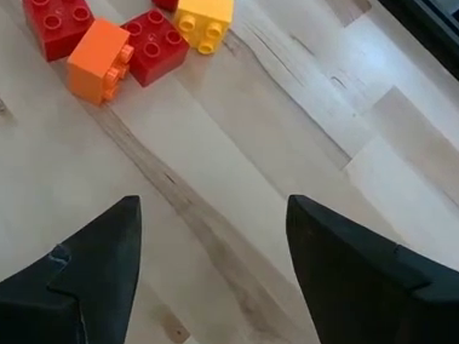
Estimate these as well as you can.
Operator: If you covered the half of the photo that does show the small orange block at pixel column 99, row 58, which half would stay visible, left or right?
Robot: Right.
Operator: Measuring the small orange block at pixel column 99, row 58's sideways offset from the gripper along the camera's left-to-right axis, is it positive or negative?
Robot: Negative.
Operator: Reading the photo as a north-up map, which of the small orange block at pixel column 99, row 58 or the yellow cube at pixel column 205, row 6 would you reach first when walking in from its northern edge?
Robot: The yellow cube.
